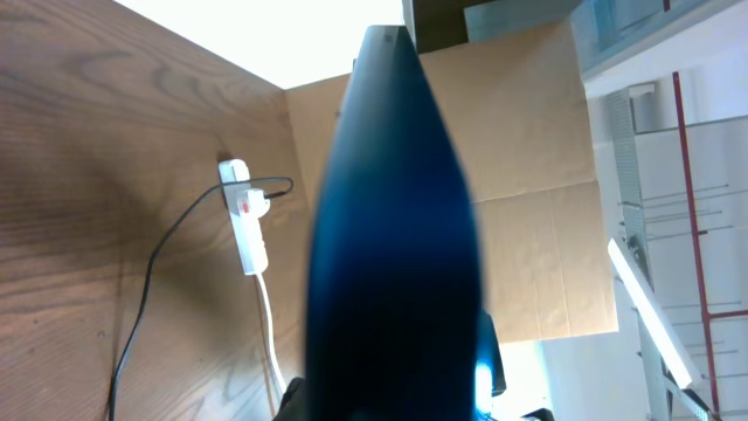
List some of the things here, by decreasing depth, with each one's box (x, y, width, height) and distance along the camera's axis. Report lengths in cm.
white tube light: [608, 239, 93, 150], 234.7 cm
brown cardboard box: [286, 22, 331, 319], 94.7 cm
white power plug: [219, 159, 51, 116], 63.8 cm

